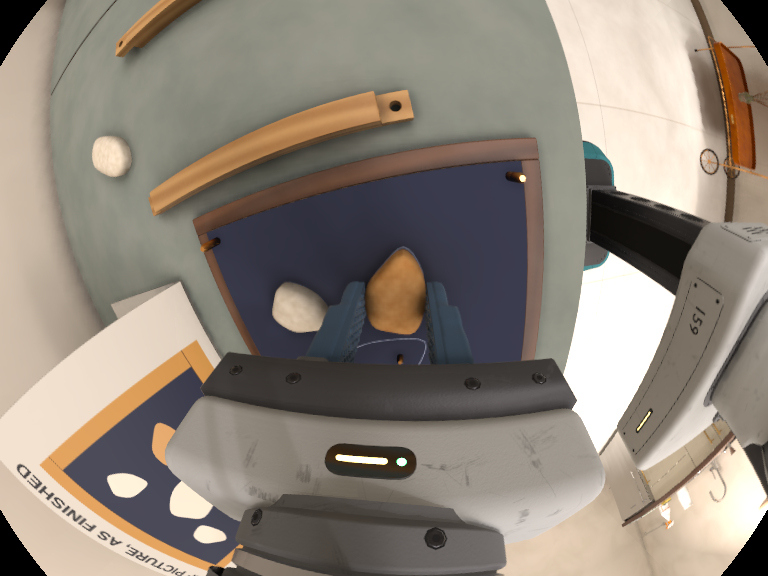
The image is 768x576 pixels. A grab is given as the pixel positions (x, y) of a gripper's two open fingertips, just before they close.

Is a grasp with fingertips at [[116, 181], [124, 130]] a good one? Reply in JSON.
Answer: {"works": true}

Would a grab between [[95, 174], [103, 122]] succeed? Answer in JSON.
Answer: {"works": false, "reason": "slips"}

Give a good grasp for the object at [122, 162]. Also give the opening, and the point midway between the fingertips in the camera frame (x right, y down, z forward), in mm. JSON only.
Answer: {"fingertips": [[111, 181], [118, 125]], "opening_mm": 59, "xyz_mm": [-267, -132, 141]}

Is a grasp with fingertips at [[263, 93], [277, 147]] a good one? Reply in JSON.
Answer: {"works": false, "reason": "finger_hits_object"}

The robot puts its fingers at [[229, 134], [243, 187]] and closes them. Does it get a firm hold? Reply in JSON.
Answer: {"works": true}

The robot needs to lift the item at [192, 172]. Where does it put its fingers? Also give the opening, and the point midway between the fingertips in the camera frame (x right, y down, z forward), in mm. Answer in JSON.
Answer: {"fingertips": [[241, 128], [254, 182]], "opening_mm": 41, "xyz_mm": [-91, -89, 147]}

